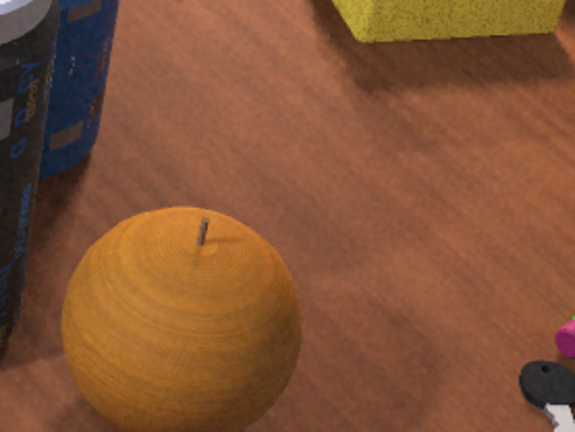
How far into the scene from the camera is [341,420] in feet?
1.960

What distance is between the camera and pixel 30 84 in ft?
1.669

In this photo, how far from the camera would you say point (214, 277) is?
0.532 meters

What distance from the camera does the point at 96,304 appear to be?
0.535 m
